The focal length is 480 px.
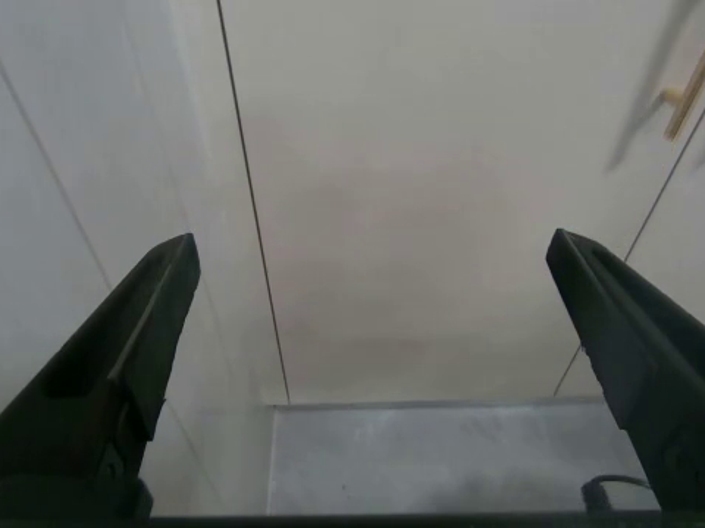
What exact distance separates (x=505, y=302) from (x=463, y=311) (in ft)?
0.164

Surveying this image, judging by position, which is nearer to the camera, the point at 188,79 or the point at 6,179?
the point at 6,179

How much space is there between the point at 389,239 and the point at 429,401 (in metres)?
0.373

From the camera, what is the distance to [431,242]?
50.2cm

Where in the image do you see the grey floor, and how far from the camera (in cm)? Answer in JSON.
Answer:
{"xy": [431, 455], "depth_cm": 72.7}

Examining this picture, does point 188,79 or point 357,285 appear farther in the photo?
point 357,285

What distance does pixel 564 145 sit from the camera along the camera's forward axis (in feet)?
1.396

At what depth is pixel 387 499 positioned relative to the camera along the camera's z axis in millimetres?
685

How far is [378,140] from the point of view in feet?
1.371

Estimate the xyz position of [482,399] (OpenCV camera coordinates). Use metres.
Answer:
(0.203, 0.213, 0.750)

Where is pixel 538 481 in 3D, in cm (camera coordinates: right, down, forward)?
(27.4, 32.3, 70.5)

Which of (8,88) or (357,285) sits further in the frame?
(357,285)

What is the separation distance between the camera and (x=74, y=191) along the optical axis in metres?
0.205

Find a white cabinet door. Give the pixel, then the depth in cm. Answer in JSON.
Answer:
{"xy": [431, 191], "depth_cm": 45.7}

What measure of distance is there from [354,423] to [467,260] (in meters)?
0.369

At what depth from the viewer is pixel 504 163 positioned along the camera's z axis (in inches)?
17.24

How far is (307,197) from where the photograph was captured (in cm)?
45.8

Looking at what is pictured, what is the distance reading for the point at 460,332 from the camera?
60.1 centimetres

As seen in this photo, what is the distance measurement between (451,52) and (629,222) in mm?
262
